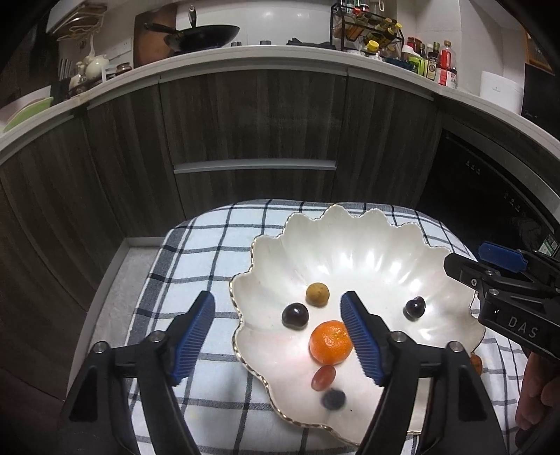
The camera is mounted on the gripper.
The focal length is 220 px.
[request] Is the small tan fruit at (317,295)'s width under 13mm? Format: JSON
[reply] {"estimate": false}
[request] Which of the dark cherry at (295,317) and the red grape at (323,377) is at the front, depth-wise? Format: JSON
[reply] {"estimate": "red grape"}
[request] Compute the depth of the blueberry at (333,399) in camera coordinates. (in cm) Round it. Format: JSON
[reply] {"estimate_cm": 16}
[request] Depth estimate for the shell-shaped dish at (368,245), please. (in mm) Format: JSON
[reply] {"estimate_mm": 288}
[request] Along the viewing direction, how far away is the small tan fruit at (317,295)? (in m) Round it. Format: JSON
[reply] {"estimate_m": 0.23}
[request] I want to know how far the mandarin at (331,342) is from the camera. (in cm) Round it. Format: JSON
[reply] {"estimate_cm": 18}
